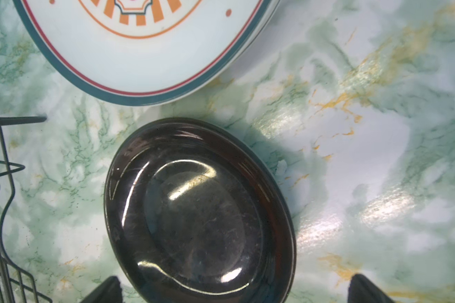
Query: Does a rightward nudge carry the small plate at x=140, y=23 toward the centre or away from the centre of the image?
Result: toward the centre
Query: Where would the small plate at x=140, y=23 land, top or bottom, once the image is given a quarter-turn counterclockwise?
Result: bottom
